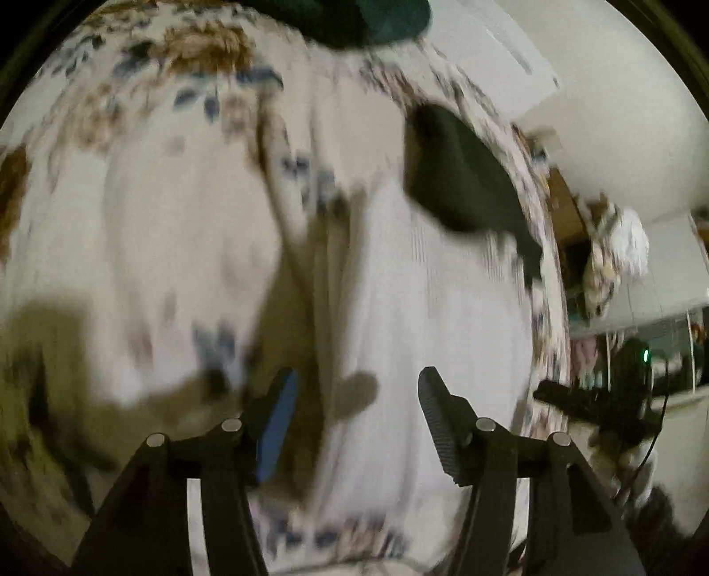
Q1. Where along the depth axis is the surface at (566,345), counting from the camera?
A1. Approximately 582 mm.

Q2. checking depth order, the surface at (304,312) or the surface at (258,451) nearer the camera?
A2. The surface at (258,451).

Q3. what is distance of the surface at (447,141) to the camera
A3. Approximately 324 mm.

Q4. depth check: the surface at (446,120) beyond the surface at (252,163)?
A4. Yes.

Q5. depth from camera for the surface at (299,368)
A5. Approximately 178 mm.

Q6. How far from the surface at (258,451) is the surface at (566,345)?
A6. Approximately 804 mm.

